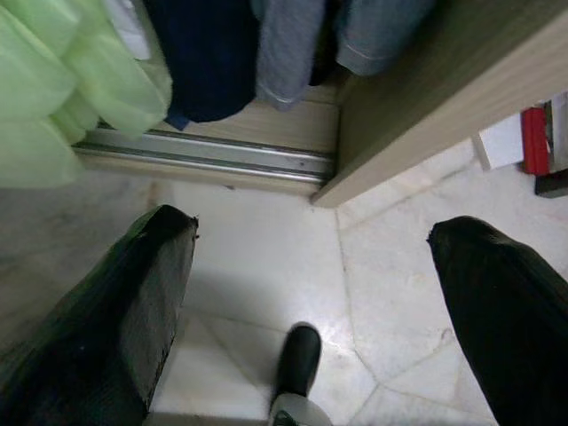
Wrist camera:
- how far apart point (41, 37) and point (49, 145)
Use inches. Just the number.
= 4.4
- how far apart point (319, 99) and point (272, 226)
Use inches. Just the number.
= 9.5
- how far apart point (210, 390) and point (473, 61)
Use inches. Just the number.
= 25.0
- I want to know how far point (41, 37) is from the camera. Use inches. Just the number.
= 10.2
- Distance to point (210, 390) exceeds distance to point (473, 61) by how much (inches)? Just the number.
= 16.7
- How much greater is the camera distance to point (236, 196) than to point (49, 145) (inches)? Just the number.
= 13.0
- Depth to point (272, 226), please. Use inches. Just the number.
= 26.3
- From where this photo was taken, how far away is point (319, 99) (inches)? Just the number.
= 23.9
